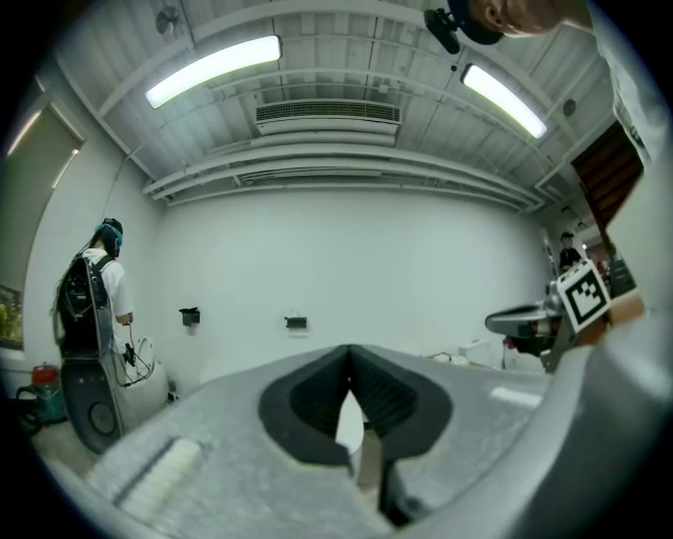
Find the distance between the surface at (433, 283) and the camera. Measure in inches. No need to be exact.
Approx. 64in.
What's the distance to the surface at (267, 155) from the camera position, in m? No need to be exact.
Approx. 1.36m.
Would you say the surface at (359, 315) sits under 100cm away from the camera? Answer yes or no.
No.
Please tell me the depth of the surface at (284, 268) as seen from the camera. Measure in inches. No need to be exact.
Approx. 62in.
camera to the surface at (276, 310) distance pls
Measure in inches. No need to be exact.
Approx. 57in.
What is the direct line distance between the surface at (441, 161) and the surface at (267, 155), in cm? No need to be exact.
Approx. 191cm.
